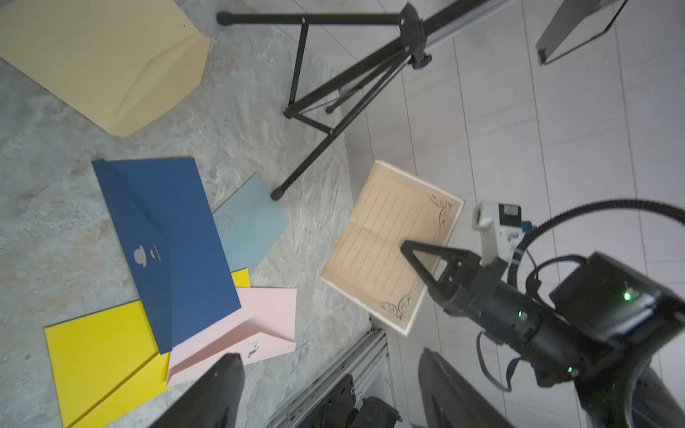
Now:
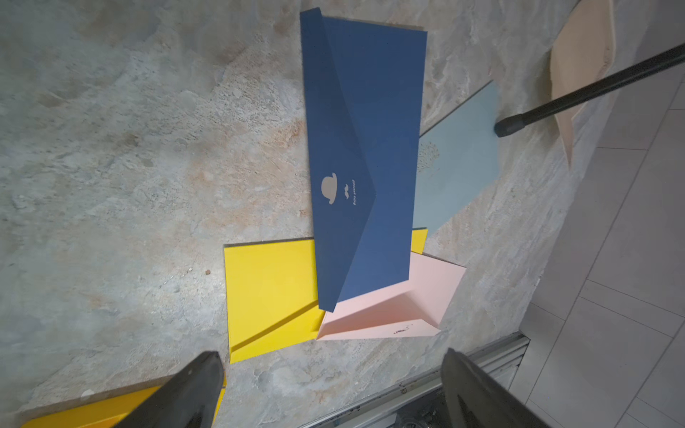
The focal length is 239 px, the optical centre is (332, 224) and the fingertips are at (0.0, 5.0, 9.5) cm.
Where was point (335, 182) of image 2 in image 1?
[143, 250]
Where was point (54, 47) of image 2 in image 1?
out of view
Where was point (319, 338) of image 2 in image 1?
[168, 384]
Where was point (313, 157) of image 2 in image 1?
[122, 240]
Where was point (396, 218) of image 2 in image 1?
[213, 266]
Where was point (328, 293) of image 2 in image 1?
[163, 337]
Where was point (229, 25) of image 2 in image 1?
[31, 176]
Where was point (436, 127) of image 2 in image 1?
[224, 204]
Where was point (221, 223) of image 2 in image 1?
[38, 309]
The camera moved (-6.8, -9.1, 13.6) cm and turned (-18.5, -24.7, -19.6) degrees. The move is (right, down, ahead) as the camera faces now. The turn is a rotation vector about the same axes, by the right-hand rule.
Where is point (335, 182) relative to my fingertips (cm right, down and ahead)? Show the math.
Match in image 1: (143, 250)
Lens distortion: small
Without the rotation = (143, 250) rotated by (18.5, 24.7, 19.6) degrees = (282, 135)
Shift in x = 282 − 335 = -53 px
Pixels from centre = 282 − 332 = -50 px
Depth = (focal length × move right − pixels from centre × move ahead) / shift = (239 × (-6.8) − (-50) × 13.6) / (-53) = (-1625.2 − (-680)) / (-53) = -945.2 / (-53) = 17.8 cm
Right of the camera = (x − centre x) × depth / focal length = (335 − 332) × 17.8 / 239 = 0.2 cm
Down from the camera = (y − centre y) × depth / focal length = (182 − 224) × 17.8 / 239 = -3.1 cm
From the fingertips = (right, down, depth) − fingertips = (0.2, -3.1, 17.8) − (0.0, 5.0, 9.5) = (0.2, -8.1, 8.3) cm
Between the fingers? no
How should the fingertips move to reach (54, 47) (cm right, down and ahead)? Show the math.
Match in image 1: out of view, so can't triangulate
Depth ≈ 11.5 cm
Right of the camera ≈ -13.4 cm
Down from the camera ≈ -8.1 cm
From the fingertips = (right, down, depth) − fingertips = (-13.4, -8.1, 11.5) − (0.0, 5.0, 9.5) = (-13.4, -13.1, 2.0) cm
Between the fingers? no
